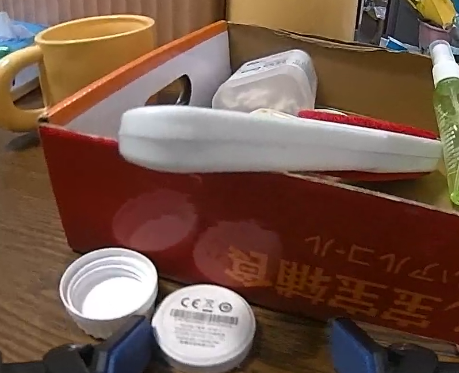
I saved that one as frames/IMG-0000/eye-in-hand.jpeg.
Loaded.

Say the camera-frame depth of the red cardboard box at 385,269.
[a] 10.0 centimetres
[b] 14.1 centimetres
[b]
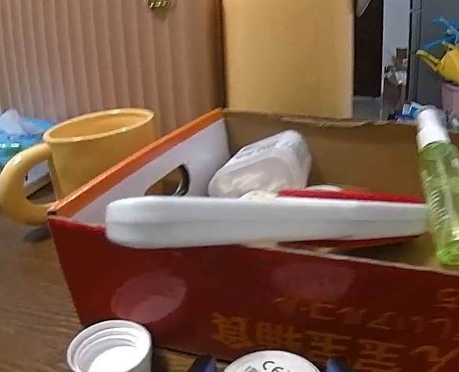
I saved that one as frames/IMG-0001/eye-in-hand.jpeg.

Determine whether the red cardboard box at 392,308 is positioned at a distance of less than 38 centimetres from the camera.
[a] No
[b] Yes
[b]
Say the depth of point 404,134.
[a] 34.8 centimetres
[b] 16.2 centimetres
[a]
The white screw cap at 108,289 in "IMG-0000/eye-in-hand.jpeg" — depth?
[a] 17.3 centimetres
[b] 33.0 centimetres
[a]
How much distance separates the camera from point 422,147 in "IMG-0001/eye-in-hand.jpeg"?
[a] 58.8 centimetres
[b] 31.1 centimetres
[b]
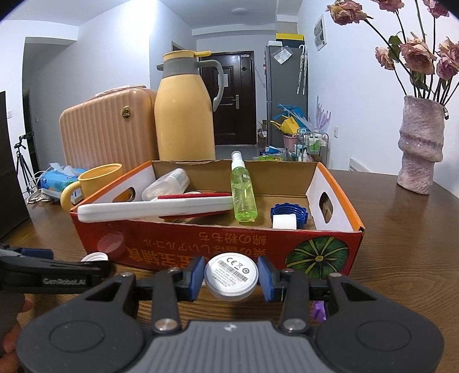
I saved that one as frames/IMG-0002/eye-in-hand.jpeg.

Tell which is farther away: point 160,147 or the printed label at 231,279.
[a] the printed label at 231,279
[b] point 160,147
[b]
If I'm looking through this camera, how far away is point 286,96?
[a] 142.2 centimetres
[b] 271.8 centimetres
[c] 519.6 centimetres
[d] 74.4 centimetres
[b]
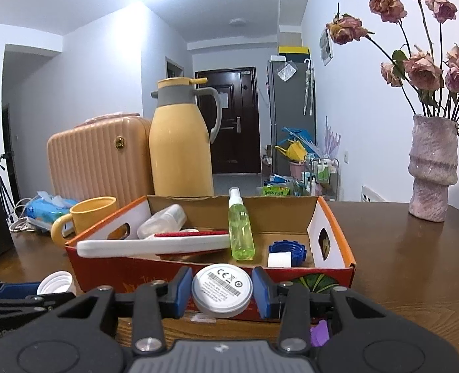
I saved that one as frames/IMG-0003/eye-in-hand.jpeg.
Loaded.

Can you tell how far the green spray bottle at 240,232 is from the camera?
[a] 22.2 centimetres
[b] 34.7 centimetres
[b]
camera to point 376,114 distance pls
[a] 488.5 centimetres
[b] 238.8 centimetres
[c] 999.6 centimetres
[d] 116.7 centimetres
[d]
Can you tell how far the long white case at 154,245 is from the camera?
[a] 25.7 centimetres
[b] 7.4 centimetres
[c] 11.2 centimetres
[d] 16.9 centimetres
[a]
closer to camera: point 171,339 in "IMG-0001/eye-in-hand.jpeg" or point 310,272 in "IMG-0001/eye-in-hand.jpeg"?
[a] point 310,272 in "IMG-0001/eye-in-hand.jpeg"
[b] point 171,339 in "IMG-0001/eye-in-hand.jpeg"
[a]
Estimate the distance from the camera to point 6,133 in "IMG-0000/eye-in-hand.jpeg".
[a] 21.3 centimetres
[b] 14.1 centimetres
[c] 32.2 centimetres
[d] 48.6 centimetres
[c]
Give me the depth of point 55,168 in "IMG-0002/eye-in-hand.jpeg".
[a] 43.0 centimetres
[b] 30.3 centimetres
[a]
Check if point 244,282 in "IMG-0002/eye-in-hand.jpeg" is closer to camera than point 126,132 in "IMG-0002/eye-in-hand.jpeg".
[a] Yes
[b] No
[a]
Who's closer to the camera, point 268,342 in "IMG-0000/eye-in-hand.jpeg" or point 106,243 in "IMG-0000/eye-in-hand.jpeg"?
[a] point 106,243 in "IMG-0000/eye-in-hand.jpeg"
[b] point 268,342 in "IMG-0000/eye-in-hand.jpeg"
[b]
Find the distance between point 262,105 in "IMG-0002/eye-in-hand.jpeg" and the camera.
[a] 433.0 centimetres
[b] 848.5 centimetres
[a]
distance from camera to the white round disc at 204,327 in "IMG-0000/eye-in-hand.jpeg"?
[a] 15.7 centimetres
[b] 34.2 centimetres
[a]
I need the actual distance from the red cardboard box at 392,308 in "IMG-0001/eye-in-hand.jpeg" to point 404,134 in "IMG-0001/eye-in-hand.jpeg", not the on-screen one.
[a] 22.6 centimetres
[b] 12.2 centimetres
[a]
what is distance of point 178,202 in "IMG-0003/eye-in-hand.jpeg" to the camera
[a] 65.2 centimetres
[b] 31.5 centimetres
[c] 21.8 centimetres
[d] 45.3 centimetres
[d]
